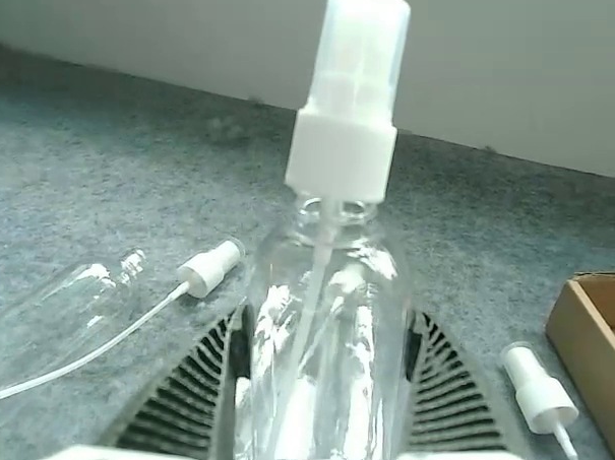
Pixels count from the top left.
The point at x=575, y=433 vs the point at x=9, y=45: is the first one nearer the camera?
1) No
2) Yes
2
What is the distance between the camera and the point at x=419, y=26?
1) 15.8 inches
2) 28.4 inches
1
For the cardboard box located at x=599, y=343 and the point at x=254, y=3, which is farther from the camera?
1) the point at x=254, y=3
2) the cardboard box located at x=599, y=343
1
